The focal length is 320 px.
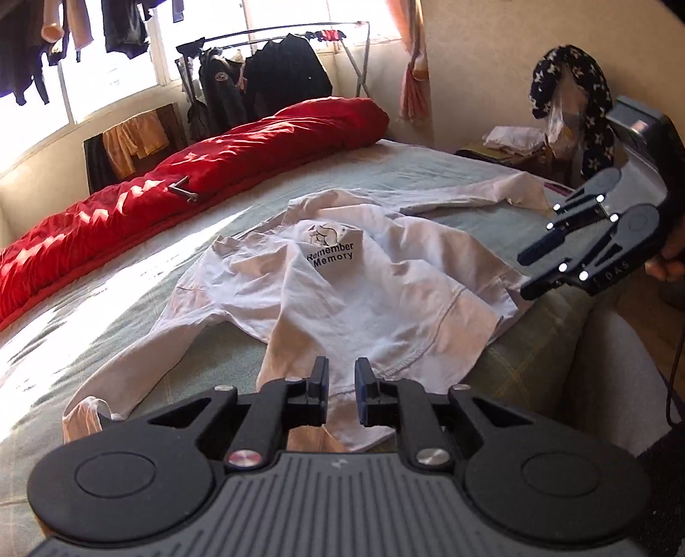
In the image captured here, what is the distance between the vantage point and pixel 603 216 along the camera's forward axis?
202mm

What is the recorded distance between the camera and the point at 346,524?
0.136ft

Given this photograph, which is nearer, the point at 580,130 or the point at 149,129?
the point at 580,130

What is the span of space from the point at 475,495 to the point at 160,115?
2.019 metres

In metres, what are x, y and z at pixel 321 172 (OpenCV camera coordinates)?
(-0.048, -0.325, 0.851)

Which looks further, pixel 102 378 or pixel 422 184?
pixel 422 184

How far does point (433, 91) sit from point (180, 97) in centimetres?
180.2

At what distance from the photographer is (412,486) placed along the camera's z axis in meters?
0.050

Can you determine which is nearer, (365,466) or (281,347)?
(365,466)

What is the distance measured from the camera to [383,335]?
33.6cm

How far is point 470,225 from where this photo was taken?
1.647 feet

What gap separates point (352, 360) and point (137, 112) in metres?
2.442

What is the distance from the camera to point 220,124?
142.2 centimetres

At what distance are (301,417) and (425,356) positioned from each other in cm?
23.3

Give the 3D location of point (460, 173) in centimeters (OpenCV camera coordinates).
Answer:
(30.8, -29.2, 72.7)

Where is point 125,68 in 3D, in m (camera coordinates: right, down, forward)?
(-1.557, -1.612, 1.515)

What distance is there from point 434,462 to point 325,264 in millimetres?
396

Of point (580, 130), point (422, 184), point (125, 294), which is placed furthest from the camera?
point (580, 130)

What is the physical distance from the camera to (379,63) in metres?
2.032

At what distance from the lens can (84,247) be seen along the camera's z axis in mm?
651

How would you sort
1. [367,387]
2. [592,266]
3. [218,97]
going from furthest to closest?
[218,97]
[592,266]
[367,387]

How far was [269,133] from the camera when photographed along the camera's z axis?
2.891ft

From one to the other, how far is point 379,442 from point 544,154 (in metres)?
1.422
